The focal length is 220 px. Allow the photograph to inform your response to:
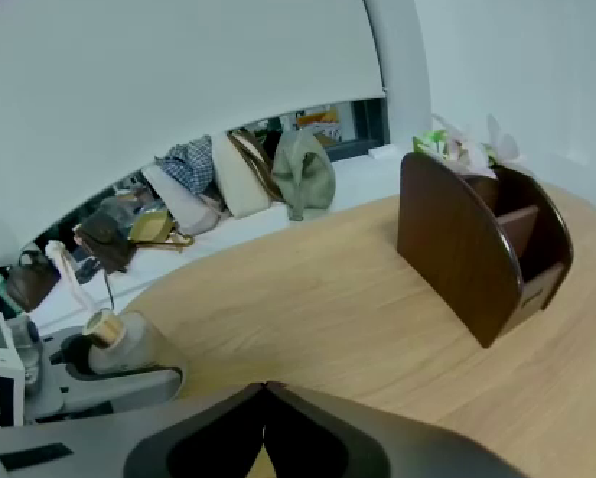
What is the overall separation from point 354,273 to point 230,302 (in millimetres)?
158

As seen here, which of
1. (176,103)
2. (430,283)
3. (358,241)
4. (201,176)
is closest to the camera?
(430,283)

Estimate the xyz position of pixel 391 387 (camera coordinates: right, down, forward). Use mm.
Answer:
(76, 111, 142)

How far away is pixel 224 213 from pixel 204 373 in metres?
0.56

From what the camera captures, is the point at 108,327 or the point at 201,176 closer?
the point at 108,327

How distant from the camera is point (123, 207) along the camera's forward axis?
110.3 centimetres

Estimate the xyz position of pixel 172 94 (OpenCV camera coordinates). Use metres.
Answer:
(-0.388, -0.488, 0.592)

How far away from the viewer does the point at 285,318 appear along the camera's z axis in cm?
22.1

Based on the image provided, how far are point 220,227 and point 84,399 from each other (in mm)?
597

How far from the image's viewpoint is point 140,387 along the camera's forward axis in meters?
0.11

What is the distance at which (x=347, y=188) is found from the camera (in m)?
0.74

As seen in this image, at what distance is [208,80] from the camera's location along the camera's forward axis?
0.61 meters

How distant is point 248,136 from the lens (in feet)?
2.45

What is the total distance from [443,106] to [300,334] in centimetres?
87.2

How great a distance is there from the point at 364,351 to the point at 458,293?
101 millimetres

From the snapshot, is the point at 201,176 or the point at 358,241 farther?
the point at 201,176

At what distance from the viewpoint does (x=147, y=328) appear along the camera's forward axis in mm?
145

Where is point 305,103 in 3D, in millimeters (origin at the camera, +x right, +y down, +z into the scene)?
(35, -483, 736)

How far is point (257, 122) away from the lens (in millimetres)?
721

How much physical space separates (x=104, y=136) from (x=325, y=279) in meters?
0.86

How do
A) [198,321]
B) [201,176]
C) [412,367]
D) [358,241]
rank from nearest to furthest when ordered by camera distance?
1. [412,367]
2. [198,321]
3. [358,241]
4. [201,176]

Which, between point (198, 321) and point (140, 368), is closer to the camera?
point (140, 368)

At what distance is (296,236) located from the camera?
360mm
